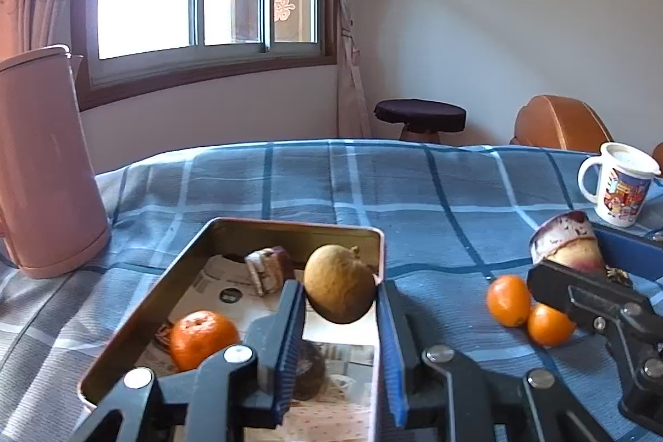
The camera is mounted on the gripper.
Q1. In a depth visualization where nearer surfaces are drawn brighter, which would appear brighter, the small brown fruit @ x=338, y=281 or the white mug? Answer in JSON.
A1. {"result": "the small brown fruit"}

Q2. Sweeping the small brown fruit @ x=338, y=281 closer to the white mug: fingers go on which side of the small brown fruit @ x=338, y=281, right or left, in the camera view? Answer in JSON.
A2. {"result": "left"}

Q3. To crop the small brown fruit @ x=338, y=281 out of this picture while leaving the white mug in, which edge, right or left, should the crop come from? Answer in JSON.
A3. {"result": "left"}

Q4. Suppose the small brown fruit @ x=338, y=281 were placed in the white mug's spot. Would it appear smaller in the camera image than it does now? Answer in JSON.
A4. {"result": "yes"}

